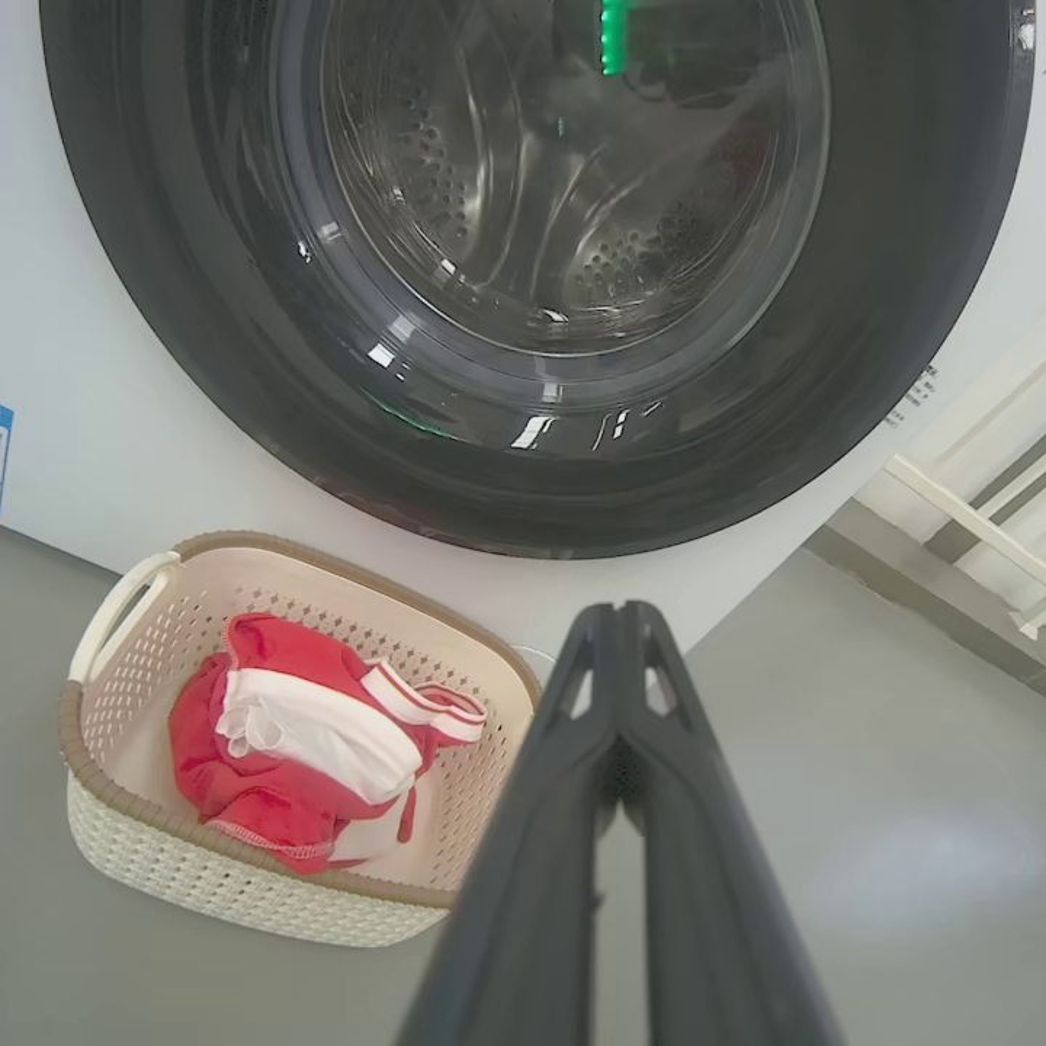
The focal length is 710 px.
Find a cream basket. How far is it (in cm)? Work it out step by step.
Pixel: (225, 576)
Opposite edges: (208, 914), (353, 566)
Apparent size = √((353 - 208)² + (914 - 566)²) = 377 px
Real size ≈ 25.2 cm
Distance = focal length × real size / apparent size = 710 × 25.2 / 377 = 47.5 cm
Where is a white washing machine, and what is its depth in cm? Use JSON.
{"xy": [458, 288], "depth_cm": 47.5}
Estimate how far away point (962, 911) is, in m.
1.003
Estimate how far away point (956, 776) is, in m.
1.268
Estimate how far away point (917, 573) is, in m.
1.713
